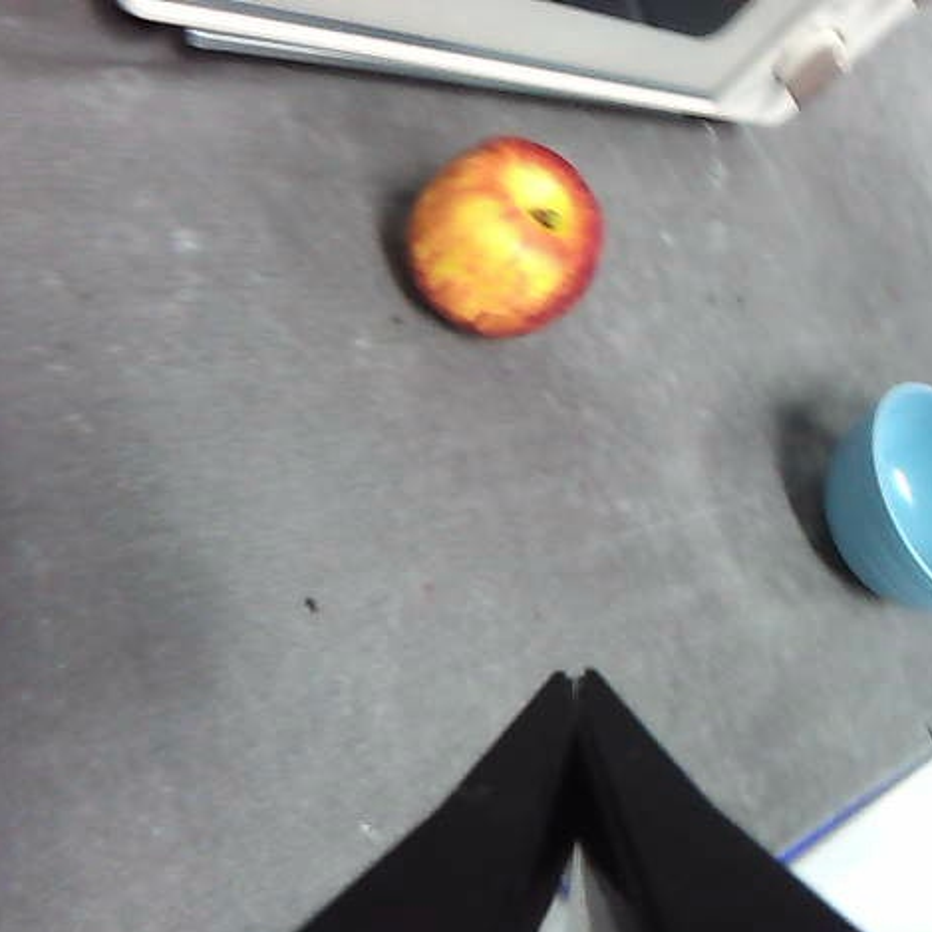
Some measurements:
Left or right of the claw is the blue bowl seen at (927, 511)? Right
What move in the plane at right angles to the fingers makes the tool tip face the apple head-on (centimetres)? Roughly is fine. Spell it out. Left: three centimetres; up: four centimetres
Looking down the gripper's axis, how far ahead of the tips is the apple (centimetres)? Roughly is fine. Spell it out. Twenty-four centimetres
